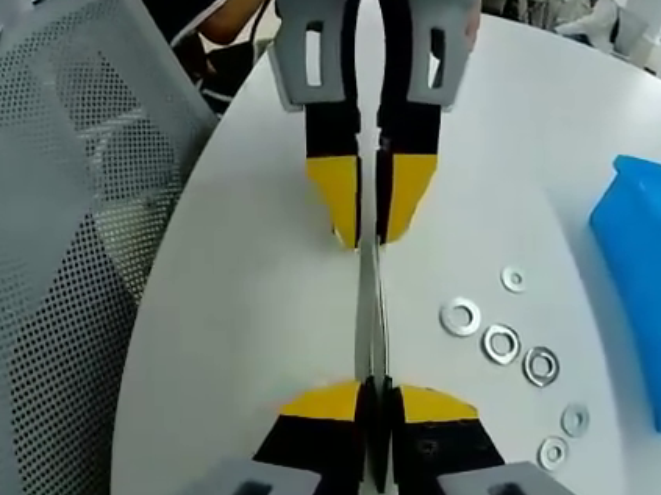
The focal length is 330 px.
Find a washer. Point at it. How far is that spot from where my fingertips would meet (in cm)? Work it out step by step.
Where the fingertips would meet: pixel (391, 389), depth ≈ 12.5 cm
Washer: pixel (461, 330), depth ≈ 14.2 cm
Forward = object depth - fingertip depth = 14.2 - 12.5 = 1.7 cm
Right of the fingertips ≈ 3.2 cm
Down from the fingertips ≈ -2.0 cm
Distance = √(forward² + right² + down²) = √(1.7² + 3.2² + (-2.0)²) = 4.1 cm
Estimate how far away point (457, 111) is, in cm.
26.2
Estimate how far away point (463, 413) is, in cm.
8.5
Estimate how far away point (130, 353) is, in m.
0.115
